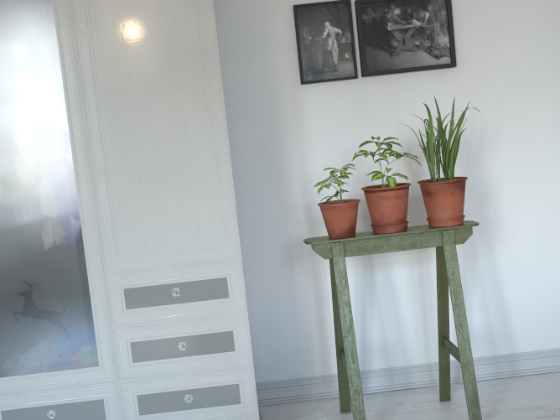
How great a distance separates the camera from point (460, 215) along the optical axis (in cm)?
285

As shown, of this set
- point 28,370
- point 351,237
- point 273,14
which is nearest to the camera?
point 351,237

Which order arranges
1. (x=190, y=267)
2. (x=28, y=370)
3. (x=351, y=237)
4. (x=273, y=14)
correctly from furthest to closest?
(x=28, y=370) > (x=273, y=14) > (x=351, y=237) > (x=190, y=267)

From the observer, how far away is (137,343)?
101 inches

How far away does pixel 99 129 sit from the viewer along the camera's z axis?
2.50 meters

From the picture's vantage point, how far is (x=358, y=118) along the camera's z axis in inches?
130

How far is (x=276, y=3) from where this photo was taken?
323 centimetres

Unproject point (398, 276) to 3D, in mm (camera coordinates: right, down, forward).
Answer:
(533, 299, 3379)

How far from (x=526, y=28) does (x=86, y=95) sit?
77.5 inches

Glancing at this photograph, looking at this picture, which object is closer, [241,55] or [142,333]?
[142,333]

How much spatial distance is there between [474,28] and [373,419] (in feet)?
5.71

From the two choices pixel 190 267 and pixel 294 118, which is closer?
pixel 190 267

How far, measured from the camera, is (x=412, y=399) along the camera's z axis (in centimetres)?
323

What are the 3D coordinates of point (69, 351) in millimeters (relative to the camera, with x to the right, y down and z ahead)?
(-1337, 898, 4664)

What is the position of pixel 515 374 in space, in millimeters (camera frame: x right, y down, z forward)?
(1057, 740, 3400)

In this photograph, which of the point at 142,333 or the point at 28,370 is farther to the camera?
the point at 28,370

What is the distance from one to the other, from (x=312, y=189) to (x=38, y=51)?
9.15 feet

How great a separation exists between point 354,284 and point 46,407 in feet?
4.73

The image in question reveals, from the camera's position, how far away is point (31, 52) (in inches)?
203

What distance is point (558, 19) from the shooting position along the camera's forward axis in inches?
131

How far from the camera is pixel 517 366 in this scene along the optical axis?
3.41 m

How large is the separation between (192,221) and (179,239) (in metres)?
0.07

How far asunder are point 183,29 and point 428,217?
1169 millimetres
